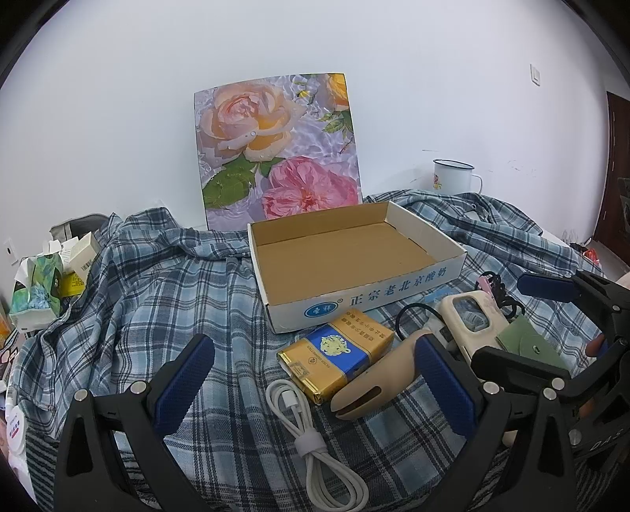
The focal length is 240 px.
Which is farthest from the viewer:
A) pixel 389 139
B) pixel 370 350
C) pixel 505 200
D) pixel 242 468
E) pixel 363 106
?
pixel 505 200

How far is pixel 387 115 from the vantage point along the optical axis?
19.07 inches

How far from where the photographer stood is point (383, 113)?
0.480 m

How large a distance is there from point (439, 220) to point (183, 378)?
0.410 meters

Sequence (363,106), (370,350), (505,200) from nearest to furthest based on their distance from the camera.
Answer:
(370,350) → (363,106) → (505,200)

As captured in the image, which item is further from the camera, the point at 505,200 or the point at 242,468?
the point at 505,200

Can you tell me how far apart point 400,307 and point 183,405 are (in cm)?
22.6

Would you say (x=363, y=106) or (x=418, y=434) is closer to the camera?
(x=418, y=434)

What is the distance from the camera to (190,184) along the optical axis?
451mm

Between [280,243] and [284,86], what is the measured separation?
307 mm

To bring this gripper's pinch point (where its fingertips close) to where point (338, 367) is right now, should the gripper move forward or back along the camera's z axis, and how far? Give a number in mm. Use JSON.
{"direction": "forward", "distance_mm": 39}

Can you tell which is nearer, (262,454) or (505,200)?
(262,454)

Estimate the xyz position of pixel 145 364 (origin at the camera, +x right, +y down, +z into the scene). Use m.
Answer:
(-0.177, 0.103, 0.191)

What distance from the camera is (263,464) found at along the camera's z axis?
112mm

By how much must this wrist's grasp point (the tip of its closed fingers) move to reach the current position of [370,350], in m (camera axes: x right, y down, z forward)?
(0.044, 0.032, 0.050)

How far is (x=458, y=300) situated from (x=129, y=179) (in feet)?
2.041

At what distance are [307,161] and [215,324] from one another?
32.2cm

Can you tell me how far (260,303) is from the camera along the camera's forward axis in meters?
0.253

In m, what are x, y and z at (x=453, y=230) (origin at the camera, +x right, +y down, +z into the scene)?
(0.223, -0.056, 0.342)

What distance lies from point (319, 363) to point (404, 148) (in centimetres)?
56.9

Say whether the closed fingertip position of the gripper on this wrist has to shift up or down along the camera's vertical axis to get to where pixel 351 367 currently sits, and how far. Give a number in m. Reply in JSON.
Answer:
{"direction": "down", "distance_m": 0.041}

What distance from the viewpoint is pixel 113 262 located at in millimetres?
274

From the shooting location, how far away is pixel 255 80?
352mm

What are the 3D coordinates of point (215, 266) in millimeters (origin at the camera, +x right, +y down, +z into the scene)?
(-146, 0, 334)

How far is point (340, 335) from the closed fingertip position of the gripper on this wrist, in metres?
0.073

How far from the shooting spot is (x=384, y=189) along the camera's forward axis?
22.96 inches

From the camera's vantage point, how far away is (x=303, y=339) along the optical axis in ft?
0.639
